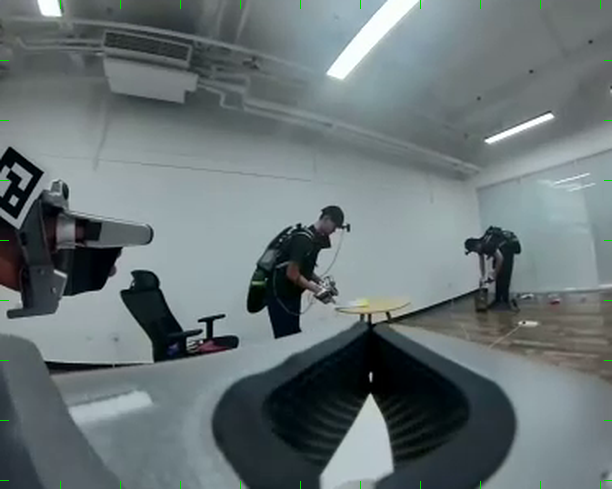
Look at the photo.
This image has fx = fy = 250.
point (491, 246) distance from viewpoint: 312 cm
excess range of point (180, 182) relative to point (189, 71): 51 cm
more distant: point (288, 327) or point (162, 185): point (162, 185)
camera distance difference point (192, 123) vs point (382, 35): 121 cm
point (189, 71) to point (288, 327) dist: 247 cm
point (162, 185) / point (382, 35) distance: 247 cm
